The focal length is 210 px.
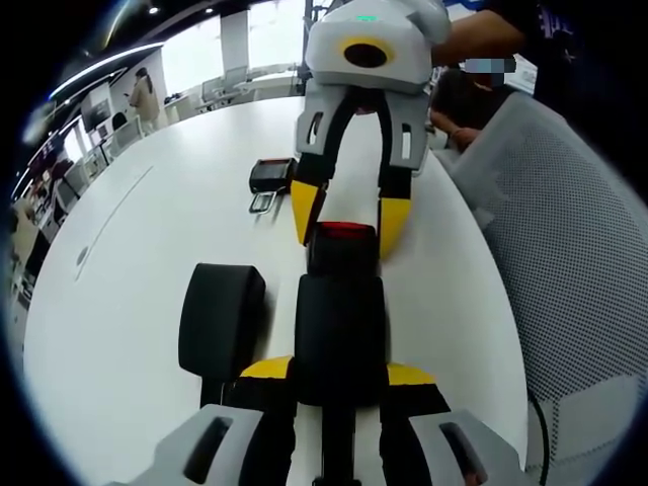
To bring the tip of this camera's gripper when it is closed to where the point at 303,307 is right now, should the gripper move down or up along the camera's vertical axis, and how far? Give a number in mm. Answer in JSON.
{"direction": "up", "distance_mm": 32}

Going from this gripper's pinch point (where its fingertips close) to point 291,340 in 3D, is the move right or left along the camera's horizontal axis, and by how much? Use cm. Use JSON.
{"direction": "left", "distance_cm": 3.3}

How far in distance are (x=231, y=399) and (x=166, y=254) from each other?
0.649 feet

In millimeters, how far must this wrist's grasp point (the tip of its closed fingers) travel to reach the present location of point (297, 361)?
26

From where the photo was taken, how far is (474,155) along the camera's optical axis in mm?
227

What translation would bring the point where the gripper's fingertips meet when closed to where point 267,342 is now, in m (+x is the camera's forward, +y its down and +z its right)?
(0.025, 0.001, -0.050)

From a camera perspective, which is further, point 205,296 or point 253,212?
point 253,212

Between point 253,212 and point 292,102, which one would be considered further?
point 292,102

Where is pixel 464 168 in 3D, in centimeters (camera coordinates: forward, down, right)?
(24.8, -13.1, 18.9)

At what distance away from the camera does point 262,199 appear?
0.222 metres

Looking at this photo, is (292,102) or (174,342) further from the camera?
(292,102)

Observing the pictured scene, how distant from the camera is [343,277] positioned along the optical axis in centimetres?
12.5

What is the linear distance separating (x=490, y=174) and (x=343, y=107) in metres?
0.210

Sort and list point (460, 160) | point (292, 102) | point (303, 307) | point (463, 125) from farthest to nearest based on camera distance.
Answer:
point (463, 125)
point (292, 102)
point (460, 160)
point (303, 307)

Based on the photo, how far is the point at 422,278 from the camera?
172 mm

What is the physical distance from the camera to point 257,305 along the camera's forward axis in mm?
141

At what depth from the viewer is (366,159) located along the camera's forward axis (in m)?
0.284

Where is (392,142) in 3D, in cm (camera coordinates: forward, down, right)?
(13.6, -8.5, 4.3)

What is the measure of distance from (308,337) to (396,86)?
6.62 inches

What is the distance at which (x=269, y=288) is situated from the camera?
16.6 centimetres

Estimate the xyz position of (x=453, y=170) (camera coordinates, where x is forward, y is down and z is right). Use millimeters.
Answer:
(273, -136, 185)

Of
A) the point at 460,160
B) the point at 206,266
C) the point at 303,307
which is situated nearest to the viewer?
the point at 303,307

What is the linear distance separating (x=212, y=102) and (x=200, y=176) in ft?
9.894

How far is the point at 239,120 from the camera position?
1.408ft

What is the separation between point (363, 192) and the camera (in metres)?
0.237

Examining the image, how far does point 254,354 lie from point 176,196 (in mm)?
260

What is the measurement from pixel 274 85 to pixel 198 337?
1.943 metres
